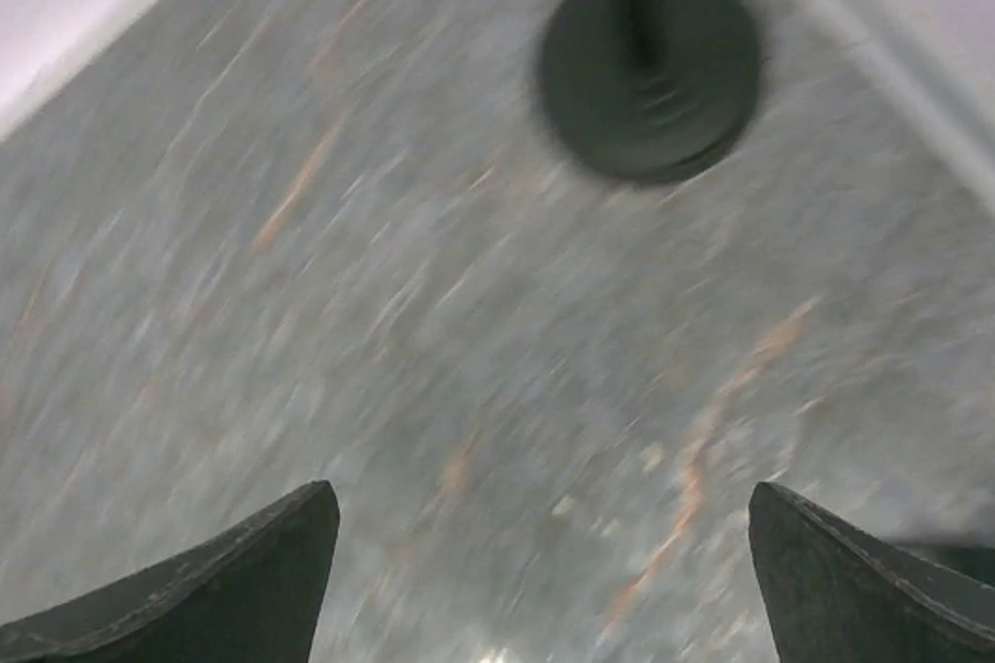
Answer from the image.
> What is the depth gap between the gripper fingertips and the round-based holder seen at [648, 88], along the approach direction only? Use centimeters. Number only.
24.8
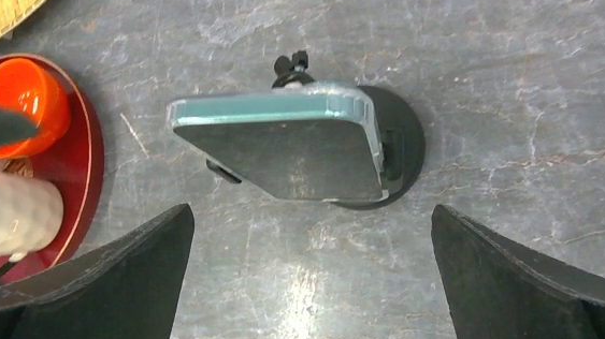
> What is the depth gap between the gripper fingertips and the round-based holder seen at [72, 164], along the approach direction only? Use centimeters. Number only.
22.6
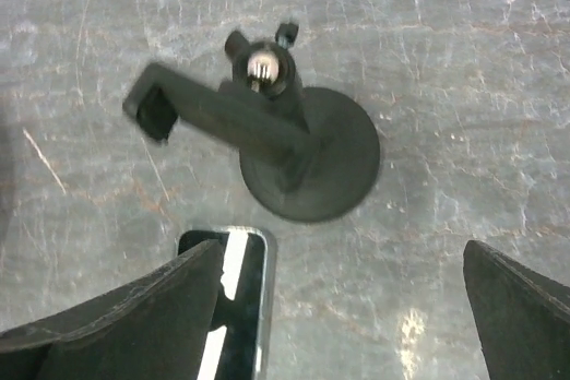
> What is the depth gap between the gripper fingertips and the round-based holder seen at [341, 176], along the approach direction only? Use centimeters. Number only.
14.4
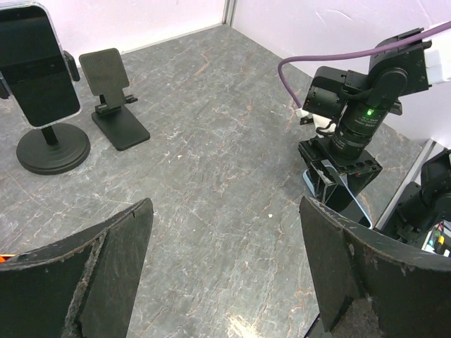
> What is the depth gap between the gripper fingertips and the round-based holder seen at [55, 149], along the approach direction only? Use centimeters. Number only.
24.5
